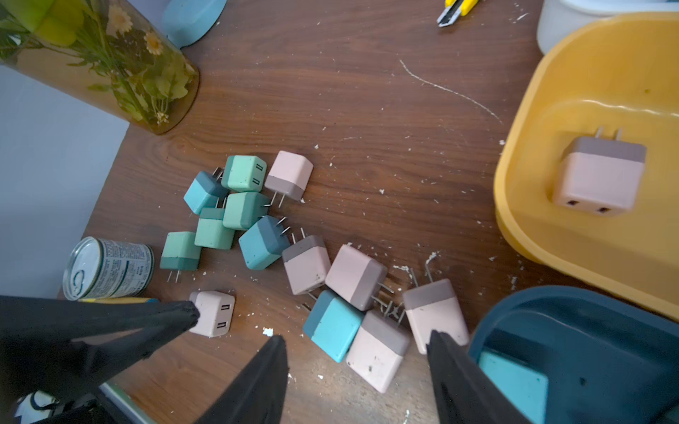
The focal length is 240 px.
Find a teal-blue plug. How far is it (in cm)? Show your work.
Pixel: (262, 242)
Endpoints: (253, 225), (278, 258)
Apparent size = sqrt((278 - 253)^2 + (258 - 225)^2) = 41 px
Real size: about 4.8 cm
Depth = focal length * real size / apparent size = 240 * 4.8 / 41 = 28.1 cm
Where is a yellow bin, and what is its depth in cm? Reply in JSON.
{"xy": [604, 81], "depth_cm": 19.0}
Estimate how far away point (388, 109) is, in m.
0.292
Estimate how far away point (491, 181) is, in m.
0.227
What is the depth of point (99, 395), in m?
0.326
